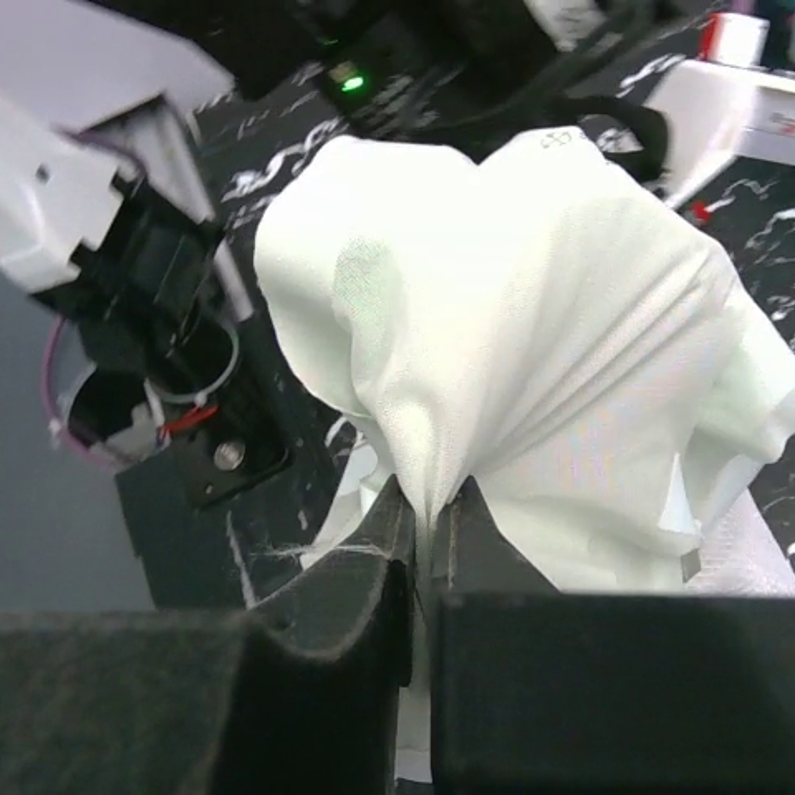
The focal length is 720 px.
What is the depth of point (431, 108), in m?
0.224
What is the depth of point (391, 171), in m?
0.127
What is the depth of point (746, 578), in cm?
34.8
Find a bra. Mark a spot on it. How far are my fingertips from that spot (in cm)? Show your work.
Where the fingertips would meet: pixel (432, 490), depth ≈ 14.9 cm
Bra: pixel (530, 332), depth ≈ 12.2 cm
Forward = object depth - fingertip depth = 12.2 - 14.9 = -2.7 cm
Right of the fingertips ≈ 1.8 cm
Down from the fingertips ≈ -3.0 cm
Straight-line distance = √(forward² + right² + down²) = √((-2.7)² + 1.8² + (-3.0)²) = 4.4 cm
